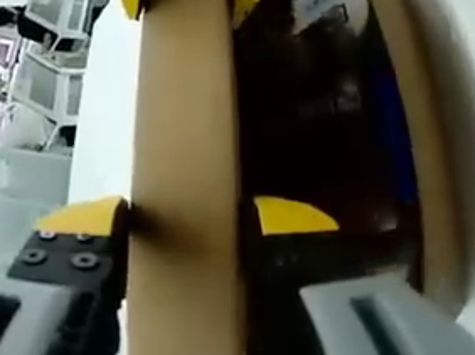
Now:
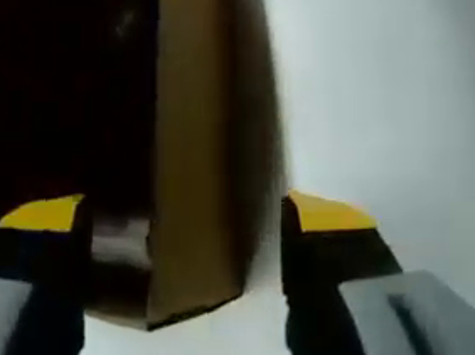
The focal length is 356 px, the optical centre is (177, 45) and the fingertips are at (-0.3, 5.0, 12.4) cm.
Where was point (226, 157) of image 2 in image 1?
[448, 184]
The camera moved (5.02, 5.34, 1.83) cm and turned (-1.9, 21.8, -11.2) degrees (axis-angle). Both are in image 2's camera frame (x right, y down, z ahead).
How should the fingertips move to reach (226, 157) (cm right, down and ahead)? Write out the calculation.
In image 1: (448, 184)
Lens distortion: too large to triangulate
Depth: about 20.0 cm
Right of the camera: about 2.9 cm
Down from the camera: about 6.5 cm
From the fingertips = (right, down, depth) - fingertips = (2.9, 6.5, 20.0) - (-0.3, 5.0, 12.4) = (3.2, 1.5, 7.6) cm
Between the fingers? no
